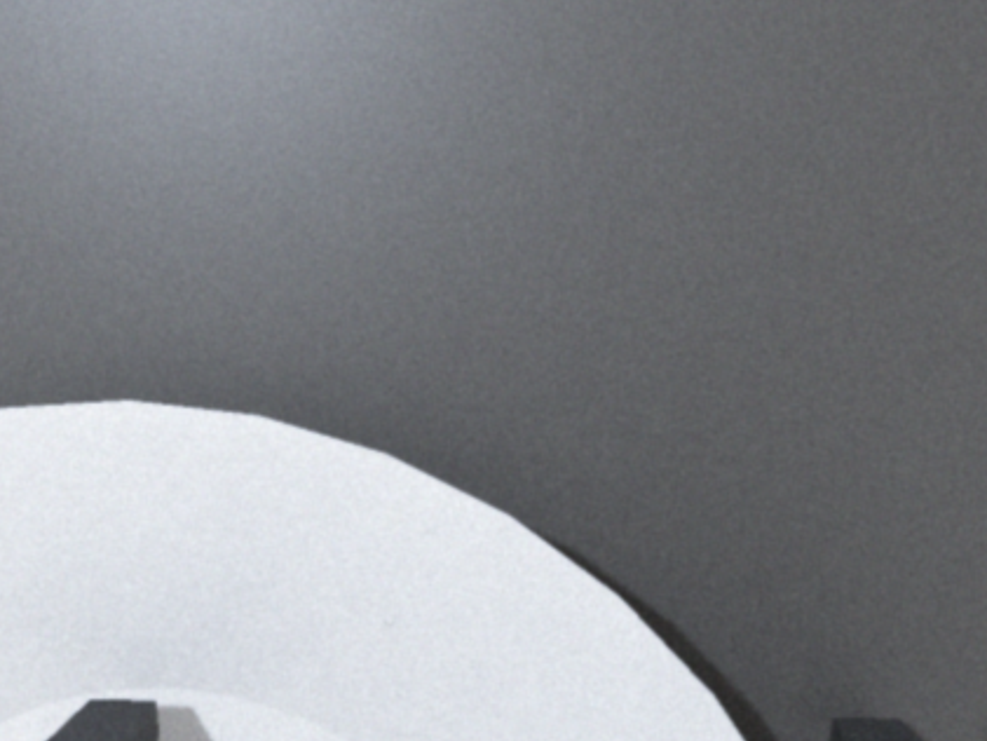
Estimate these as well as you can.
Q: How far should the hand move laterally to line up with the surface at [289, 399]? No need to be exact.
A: Left 24 millimeters
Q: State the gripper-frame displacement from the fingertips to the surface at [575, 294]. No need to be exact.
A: Right 9 millimeters, then up 45 millimeters, then forward 18 millimeters
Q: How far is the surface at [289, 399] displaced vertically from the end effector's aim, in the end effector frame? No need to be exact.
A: Up 32 millimeters
